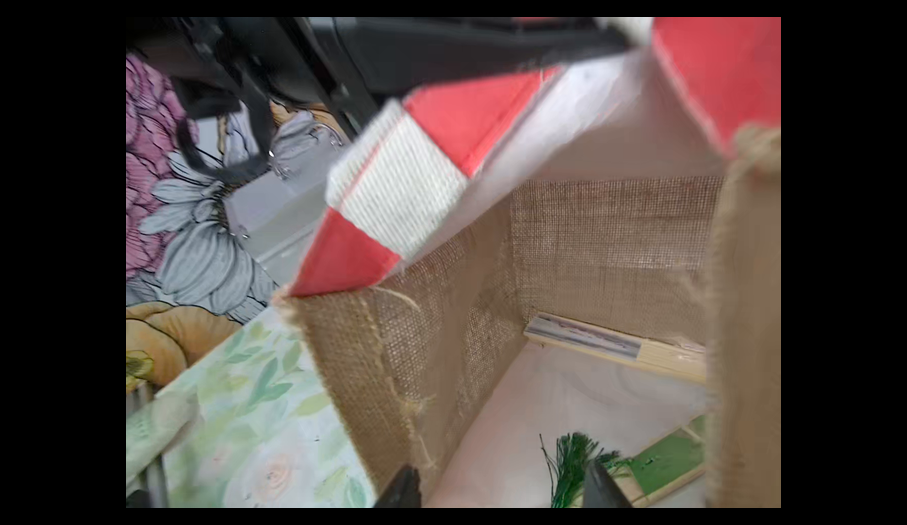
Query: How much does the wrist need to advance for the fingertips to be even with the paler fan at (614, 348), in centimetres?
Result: 20.0 centimetres
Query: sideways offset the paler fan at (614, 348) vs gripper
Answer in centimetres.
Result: Right 10.4 centimetres
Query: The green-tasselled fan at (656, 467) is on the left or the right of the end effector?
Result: Right
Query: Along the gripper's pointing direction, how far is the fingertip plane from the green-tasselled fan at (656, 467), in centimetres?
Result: 10.9 centimetres
